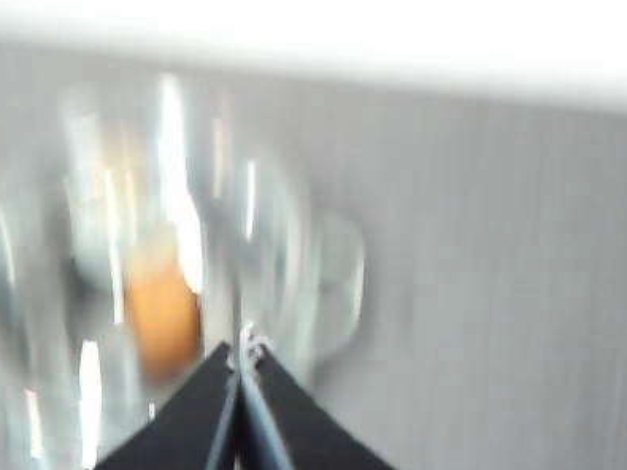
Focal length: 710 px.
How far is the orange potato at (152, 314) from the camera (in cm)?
50.0
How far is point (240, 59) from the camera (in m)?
0.811
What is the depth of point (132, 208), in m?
0.440
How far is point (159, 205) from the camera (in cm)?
45.5
